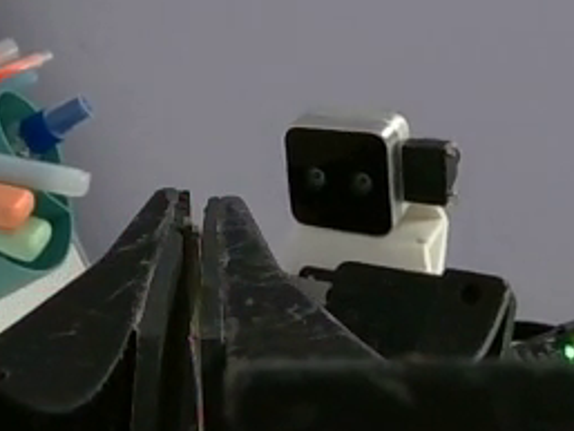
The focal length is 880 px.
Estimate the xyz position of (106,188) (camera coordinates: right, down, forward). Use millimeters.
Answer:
(-172, -26, 823)

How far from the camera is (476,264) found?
761 mm

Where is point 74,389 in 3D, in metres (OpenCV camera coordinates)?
(-0.016, 0.013, 0.068)

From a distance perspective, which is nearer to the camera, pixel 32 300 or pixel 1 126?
pixel 1 126

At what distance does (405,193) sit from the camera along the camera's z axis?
0.328m

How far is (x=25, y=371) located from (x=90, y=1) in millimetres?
786

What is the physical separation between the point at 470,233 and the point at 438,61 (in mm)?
149

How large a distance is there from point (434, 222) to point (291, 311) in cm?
24.4

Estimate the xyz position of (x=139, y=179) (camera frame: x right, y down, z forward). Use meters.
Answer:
(-0.139, -0.034, 0.817)

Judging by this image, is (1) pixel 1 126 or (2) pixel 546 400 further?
(1) pixel 1 126

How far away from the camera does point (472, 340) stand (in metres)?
0.269

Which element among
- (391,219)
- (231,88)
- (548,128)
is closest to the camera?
(391,219)

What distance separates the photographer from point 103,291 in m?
0.099

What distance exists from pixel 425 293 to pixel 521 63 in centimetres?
50.3

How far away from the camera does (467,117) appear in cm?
75.4

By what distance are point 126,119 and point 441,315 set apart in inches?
23.00

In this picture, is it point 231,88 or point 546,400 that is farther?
point 231,88

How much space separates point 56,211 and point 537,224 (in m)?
0.410

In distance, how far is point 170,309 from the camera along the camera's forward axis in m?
0.111

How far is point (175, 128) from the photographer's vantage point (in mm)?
806

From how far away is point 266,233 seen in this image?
797mm

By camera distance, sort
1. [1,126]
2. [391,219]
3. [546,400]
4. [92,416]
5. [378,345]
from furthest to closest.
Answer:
[1,126], [391,219], [378,345], [92,416], [546,400]

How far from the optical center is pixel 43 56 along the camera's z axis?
542mm
